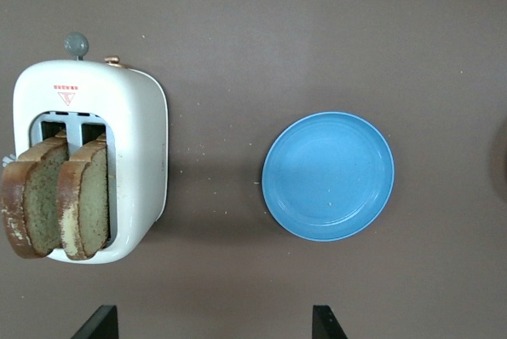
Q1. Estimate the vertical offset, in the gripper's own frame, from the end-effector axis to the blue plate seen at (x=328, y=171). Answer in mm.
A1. For the arm to point straight at the blue plate seen at (x=328, y=171), its up/down shift in the gripper's own frame is 56 mm up.

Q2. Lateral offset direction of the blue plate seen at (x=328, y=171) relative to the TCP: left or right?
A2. Right, no doubt.

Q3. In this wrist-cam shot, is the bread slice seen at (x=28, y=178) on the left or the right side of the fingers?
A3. Looks like left.

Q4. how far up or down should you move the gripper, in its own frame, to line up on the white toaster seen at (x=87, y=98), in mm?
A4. The TCP, moving up or down in gripper coordinates to center on the white toaster seen at (x=87, y=98), needs to go 136 mm up.

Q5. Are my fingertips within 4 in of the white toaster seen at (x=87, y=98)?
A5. No

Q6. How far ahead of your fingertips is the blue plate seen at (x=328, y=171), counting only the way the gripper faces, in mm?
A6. The blue plate seen at (x=328, y=171) is 353 mm ahead.

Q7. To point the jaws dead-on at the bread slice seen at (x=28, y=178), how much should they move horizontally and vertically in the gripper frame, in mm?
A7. The sideways and vertical offset from the gripper's axis to the bread slice seen at (x=28, y=178) is 171 mm left and 59 mm up.

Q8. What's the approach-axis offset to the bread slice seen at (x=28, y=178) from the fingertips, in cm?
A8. 12.5 cm.

